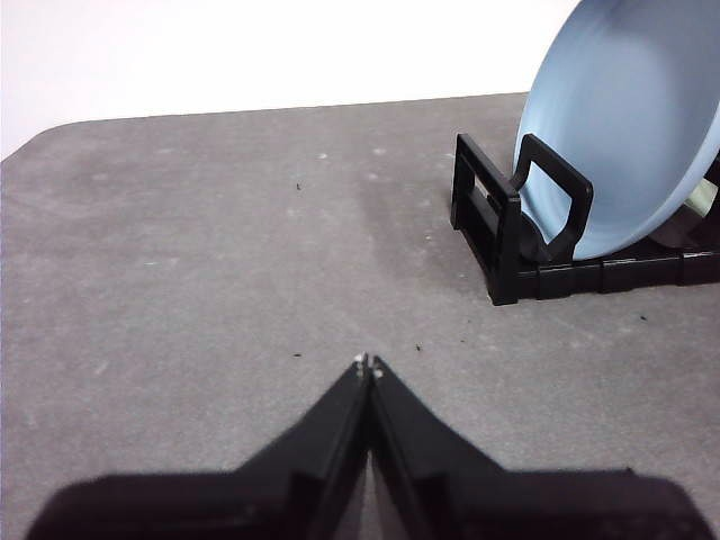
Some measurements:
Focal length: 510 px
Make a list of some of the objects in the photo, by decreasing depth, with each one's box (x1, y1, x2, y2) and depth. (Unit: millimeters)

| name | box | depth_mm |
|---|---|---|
| light blue plate | [515, 0, 720, 260] | 353 |
| black dish rack | [451, 134, 720, 305] | 325 |

